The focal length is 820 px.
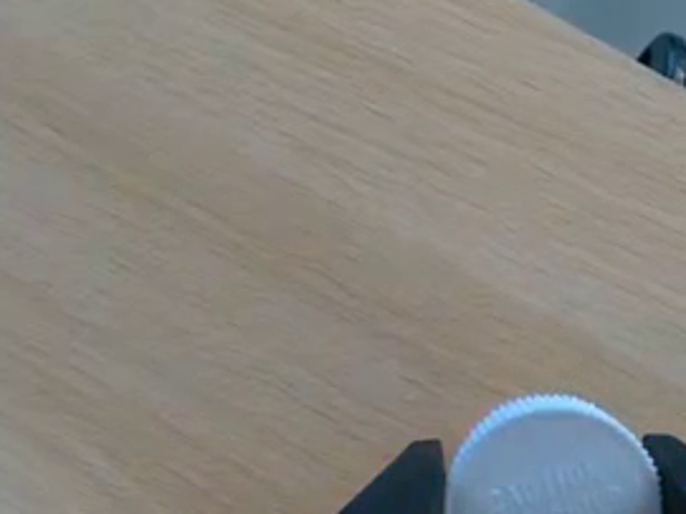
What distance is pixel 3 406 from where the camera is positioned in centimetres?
15.6

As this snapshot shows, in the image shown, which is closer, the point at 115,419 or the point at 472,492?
the point at 472,492

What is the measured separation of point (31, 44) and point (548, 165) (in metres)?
0.105

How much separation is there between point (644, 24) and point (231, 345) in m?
1.279

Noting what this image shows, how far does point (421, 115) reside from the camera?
0.172m

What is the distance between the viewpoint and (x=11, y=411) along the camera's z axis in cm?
15.6

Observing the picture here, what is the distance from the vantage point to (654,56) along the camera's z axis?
0.997 ft

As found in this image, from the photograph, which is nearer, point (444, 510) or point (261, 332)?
point (444, 510)

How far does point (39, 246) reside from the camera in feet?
0.537

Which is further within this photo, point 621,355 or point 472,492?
point 621,355

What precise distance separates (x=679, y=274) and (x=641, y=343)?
1.7cm

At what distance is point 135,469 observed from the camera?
6.03 inches

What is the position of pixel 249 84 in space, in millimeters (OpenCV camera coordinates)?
(-18, -34, 173)

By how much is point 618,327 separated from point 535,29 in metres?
0.067

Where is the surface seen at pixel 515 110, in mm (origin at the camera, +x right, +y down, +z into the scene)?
(37, -31, 172)

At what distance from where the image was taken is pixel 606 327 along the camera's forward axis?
160 millimetres

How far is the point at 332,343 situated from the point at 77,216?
0.176 feet

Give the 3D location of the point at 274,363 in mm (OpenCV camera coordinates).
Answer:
(-12, 20, 158)

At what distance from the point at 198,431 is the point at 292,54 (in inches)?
3.05

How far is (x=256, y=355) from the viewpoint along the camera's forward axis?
0.159 metres

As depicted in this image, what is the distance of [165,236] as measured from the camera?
0.539 ft
